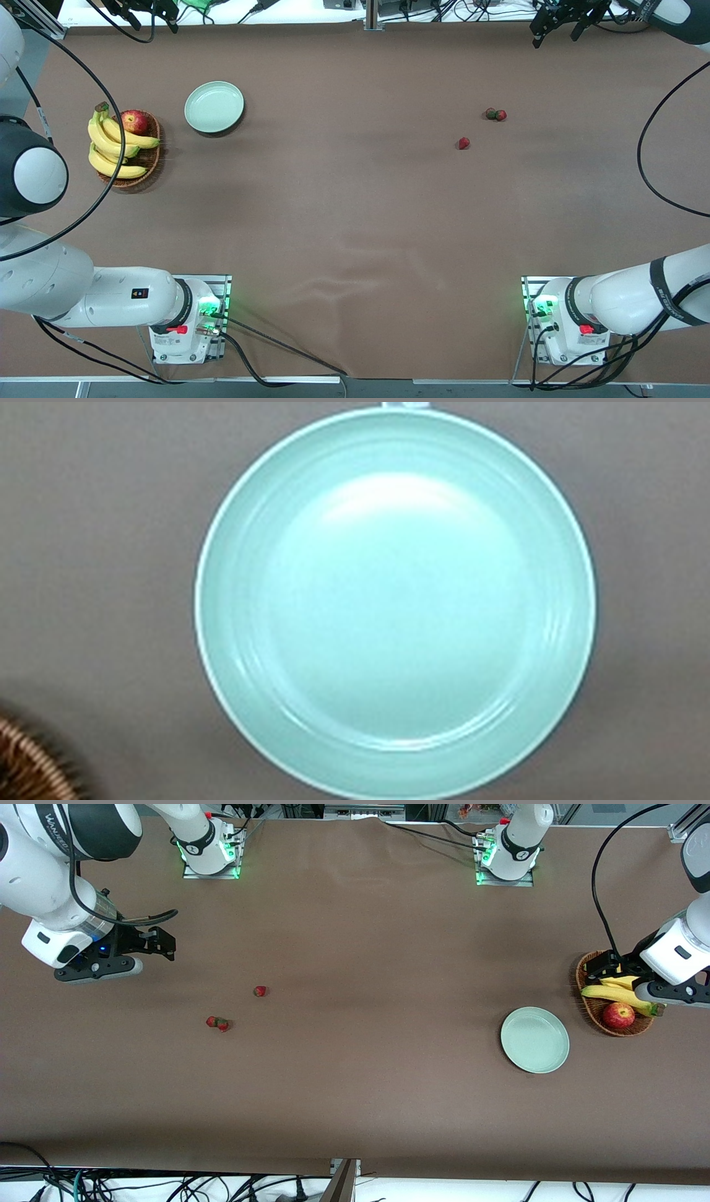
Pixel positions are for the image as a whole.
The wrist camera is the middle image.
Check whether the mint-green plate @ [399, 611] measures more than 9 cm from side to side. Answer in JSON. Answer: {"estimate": true}
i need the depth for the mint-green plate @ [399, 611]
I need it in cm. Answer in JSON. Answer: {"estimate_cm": 51.7}
